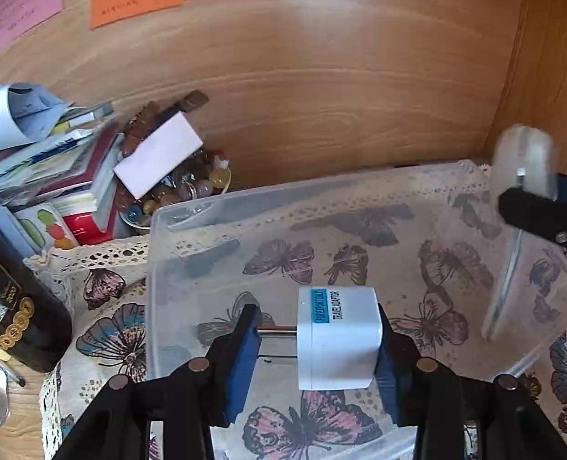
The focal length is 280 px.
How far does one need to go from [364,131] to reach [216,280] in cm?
23.7

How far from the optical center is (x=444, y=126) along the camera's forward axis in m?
0.327

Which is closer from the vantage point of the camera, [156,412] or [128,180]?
[156,412]

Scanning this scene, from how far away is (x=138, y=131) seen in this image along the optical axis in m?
0.179

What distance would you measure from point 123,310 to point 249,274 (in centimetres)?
10.3

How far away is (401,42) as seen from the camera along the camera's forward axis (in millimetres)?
238

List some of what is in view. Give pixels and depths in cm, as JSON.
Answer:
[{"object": "white plug adapter", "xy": [337, 338], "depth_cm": 8.3}]

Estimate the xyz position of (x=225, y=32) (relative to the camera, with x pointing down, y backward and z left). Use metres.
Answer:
(-0.178, -0.203, 0.057)

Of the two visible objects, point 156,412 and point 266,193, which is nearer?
point 156,412

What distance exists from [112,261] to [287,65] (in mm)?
235

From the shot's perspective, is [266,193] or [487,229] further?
[487,229]

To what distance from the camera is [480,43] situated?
0.783ft

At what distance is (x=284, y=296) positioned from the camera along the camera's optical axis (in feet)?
0.653

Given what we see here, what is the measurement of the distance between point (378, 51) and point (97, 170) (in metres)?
0.286

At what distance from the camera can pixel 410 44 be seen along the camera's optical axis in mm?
240

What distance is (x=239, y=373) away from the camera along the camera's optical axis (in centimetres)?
7.9

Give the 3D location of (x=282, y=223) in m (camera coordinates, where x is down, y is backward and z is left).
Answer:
(-0.006, -0.248, 0.001)

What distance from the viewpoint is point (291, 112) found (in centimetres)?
27.6
